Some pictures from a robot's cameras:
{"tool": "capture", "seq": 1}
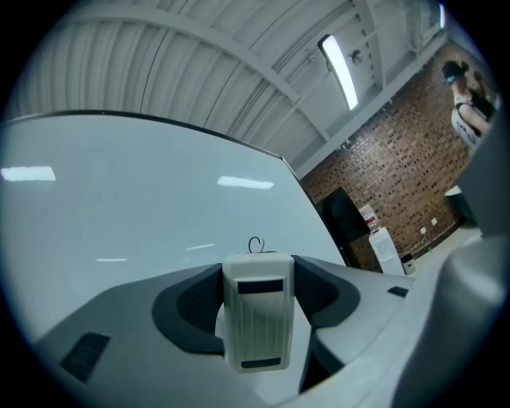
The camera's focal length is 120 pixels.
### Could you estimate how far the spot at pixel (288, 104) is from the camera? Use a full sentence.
The z-distance from the camera to the spot at pixel (288, 104) is 46.6 inches.

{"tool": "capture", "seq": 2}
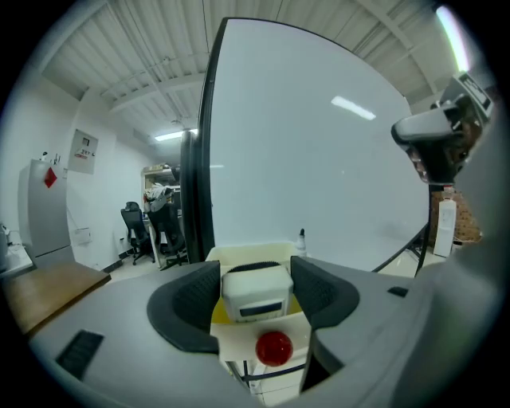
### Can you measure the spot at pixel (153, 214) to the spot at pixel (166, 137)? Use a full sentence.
A string stretched from the spot at pixel (153, 214) to the spot at pixel (166, 137) would measure 72.9 inches.

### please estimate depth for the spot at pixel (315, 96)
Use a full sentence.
From the lens, the spot at pixel (315, 96) is about 6.9 inches away.

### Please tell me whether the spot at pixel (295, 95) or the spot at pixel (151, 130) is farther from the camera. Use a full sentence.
Of the two, the spot at pixel (295, 95) and the spot at pixel (151, 130), the farther is the spot at pixel (151, 130).

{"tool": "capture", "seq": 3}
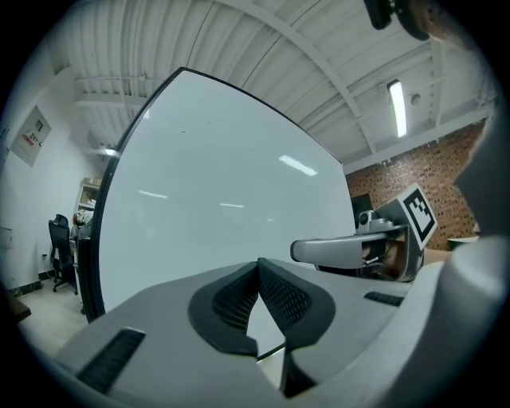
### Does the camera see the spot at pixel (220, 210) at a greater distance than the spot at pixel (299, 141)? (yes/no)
no

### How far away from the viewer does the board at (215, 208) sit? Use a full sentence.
From where the picture was taken, the board at (215, 208) is about 8.5 inches away.

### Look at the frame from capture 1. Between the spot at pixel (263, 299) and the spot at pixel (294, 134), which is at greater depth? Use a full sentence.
In terms of distance to the camera, between the spot at pixel (263, 299) and the spot at pixel (294, 134) the larger belongs to the spot at pixel (294, 134).

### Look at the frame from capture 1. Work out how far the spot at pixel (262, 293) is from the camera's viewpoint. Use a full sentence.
The spot at pixel (262, 293) has a depth from the camera of 2.7 inches.

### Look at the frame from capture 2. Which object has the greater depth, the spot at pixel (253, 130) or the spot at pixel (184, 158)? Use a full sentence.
Comparing how far the spot at pixel (253, 130) and the spot at pixel (184, 158) are from the camera, the farther is the spot at pixel (253, 130).

